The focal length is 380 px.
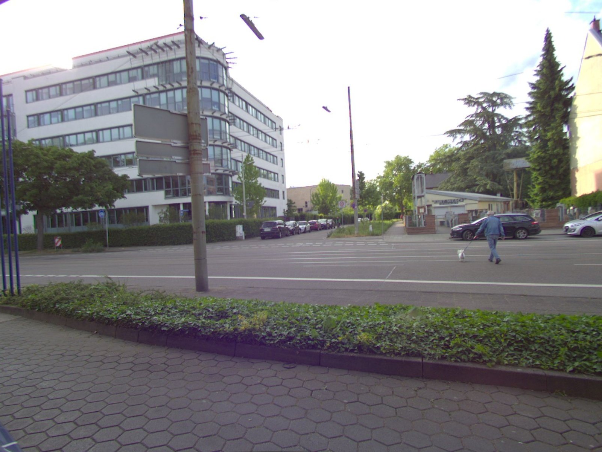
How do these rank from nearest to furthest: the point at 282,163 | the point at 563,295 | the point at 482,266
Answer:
the point at 563,295 → the point at 482,266 → the point at 282,163

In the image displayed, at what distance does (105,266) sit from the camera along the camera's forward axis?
17926 millimetres

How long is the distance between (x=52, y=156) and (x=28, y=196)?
143 inches

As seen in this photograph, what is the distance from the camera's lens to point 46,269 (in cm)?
1773

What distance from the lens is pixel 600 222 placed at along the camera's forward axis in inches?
870

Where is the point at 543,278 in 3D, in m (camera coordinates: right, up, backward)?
(5.99, -1.27, -9.73)

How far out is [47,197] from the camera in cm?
3022

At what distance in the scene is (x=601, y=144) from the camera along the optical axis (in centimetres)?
3244

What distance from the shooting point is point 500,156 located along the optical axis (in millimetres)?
71399

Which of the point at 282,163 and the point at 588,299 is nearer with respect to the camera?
the point at 588,299

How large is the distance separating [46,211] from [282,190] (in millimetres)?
46190

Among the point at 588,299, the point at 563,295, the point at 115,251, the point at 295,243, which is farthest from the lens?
the point at 115,251

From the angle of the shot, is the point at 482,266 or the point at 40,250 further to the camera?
the point at 40,250

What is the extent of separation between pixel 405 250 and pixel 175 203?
96.2 ft

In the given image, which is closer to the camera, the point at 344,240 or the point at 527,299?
the point at 527,299

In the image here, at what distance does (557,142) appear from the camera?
138 ft

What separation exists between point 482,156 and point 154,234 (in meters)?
64.2

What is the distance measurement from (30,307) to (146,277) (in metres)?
6.58

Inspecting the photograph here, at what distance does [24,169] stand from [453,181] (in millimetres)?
70570

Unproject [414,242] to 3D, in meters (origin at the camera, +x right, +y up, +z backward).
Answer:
(7.31, -1.00, -24.86)

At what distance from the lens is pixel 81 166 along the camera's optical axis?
29.3 m

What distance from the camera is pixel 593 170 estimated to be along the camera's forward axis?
34055 mm

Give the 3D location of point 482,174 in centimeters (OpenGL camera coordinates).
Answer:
(3274, 902, -7048)
